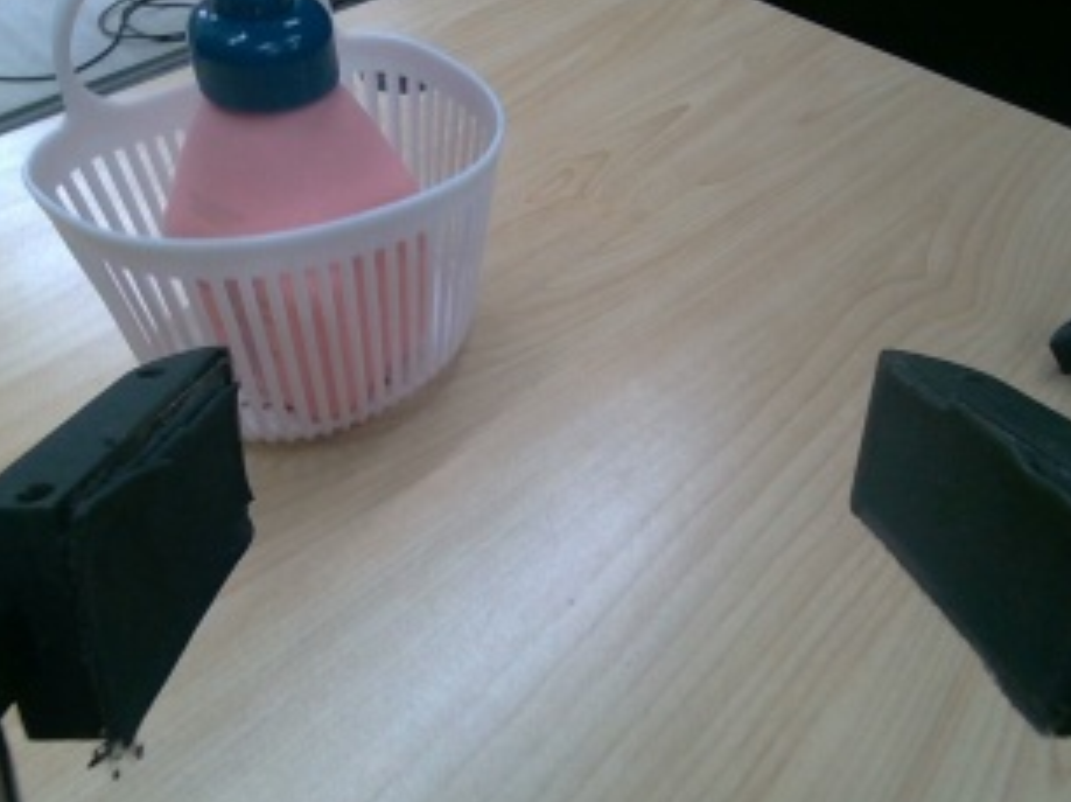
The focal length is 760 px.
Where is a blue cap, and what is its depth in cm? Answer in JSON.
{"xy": [264, 40], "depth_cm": 18.8}
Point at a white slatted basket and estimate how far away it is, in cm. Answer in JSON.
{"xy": [288, 278], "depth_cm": 20.9}
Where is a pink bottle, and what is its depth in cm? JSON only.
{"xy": [288, 166], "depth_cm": 20.5}
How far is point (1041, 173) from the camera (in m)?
0.397
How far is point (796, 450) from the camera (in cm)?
28.0
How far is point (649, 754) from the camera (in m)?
0.212
